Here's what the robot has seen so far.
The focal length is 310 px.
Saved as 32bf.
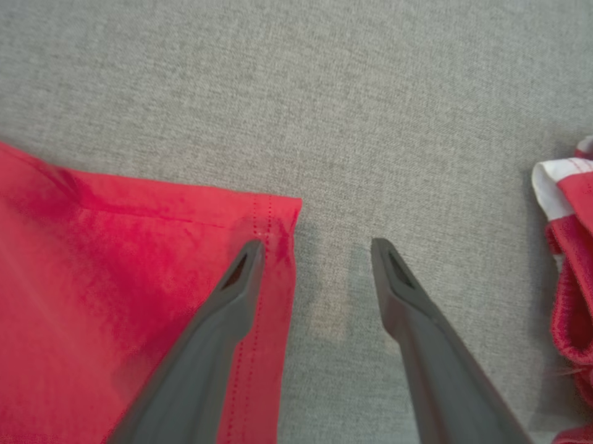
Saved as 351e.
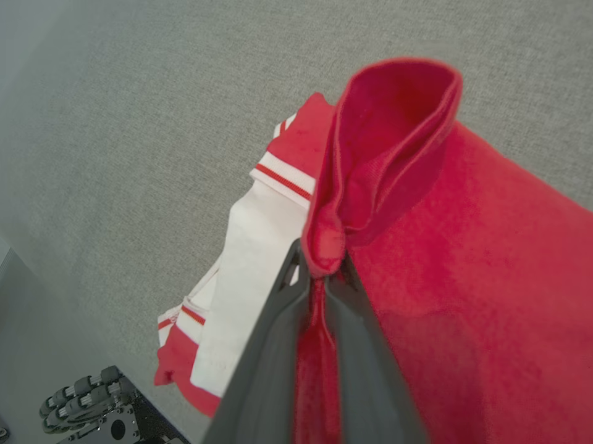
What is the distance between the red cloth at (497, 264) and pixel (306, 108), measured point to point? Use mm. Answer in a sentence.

The Euclidean distance from the red cloth at (497, 264) to pixel (306, 108) measures 125 millimeters.

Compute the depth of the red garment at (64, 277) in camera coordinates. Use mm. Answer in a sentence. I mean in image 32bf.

The estimated depth of the red garment at (64, 277) from the camera is 110 millimeters.

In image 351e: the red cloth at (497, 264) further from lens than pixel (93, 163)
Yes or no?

no

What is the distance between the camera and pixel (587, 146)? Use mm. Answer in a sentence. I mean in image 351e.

Pixel (587, 146) is at a depth of 132 millimeters.

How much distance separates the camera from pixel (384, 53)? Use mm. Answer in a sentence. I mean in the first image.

The estimated depth of pixel (384, 53) from the camera is 138 millimeters.

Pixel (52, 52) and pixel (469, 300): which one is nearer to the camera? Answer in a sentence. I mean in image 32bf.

Weighing pixel (52, 52) against pixel (469, 300) for camera distance, the nearer is pixel (52, 52).

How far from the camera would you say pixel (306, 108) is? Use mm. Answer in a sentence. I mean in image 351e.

The z-distance from the camera to pixel (306, 108) is 174 millimeters.

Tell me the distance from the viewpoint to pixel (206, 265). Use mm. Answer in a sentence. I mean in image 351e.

Measured from the camera, pixel (206, 265) is 189 millimeters away.

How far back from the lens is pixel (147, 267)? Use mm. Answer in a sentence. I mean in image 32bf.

From the lens, pixel (147, 267) is about 115 millimeters away.

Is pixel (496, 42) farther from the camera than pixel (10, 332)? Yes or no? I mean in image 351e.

no

